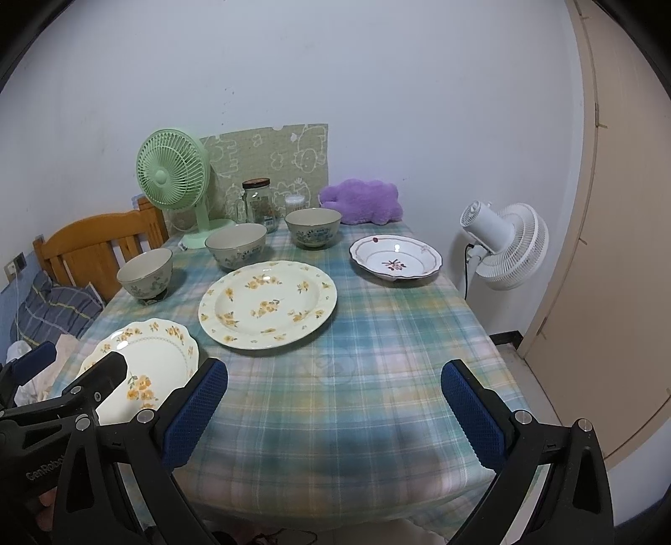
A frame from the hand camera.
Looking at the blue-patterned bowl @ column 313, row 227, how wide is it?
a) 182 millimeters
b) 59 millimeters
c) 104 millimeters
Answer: c)
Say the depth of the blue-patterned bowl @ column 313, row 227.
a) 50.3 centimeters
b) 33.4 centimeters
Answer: a)
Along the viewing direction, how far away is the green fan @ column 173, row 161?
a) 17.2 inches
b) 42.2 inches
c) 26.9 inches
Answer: a)
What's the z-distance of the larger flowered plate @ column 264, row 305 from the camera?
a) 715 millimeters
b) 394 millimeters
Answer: b)
